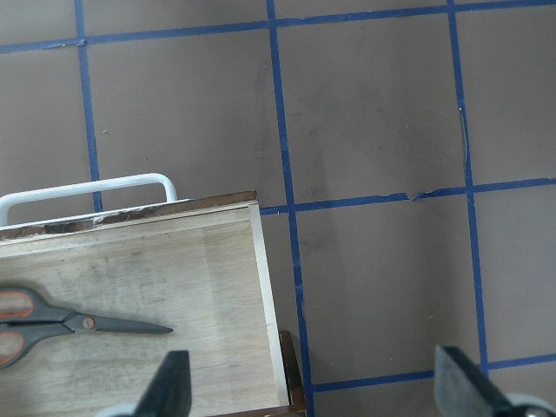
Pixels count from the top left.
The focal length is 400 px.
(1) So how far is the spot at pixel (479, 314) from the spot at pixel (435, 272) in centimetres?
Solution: Roughly 8.3cm
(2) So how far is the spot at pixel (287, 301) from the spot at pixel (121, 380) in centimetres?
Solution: Roughly 21.5cm
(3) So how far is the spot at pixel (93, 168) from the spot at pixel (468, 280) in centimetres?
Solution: Roughly 50.6cm
